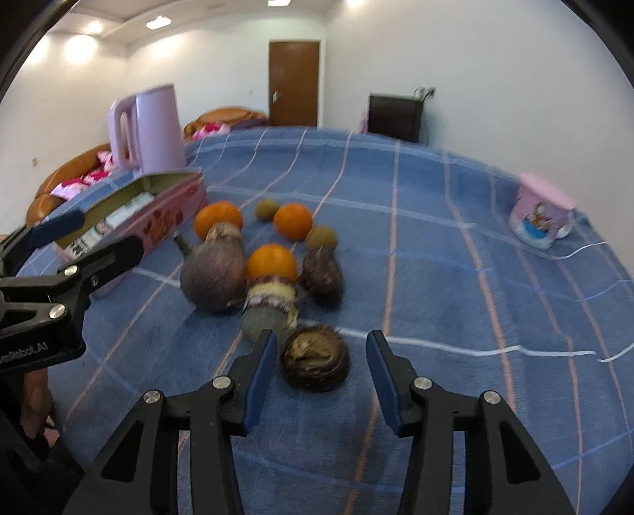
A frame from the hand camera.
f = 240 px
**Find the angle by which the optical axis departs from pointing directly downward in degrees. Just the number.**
52

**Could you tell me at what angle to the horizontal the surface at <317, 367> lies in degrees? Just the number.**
34

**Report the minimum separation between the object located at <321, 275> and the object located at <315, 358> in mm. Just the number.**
28

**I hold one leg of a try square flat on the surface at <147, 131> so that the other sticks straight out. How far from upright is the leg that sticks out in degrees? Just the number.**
89

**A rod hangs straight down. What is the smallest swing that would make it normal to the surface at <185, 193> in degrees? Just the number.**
84

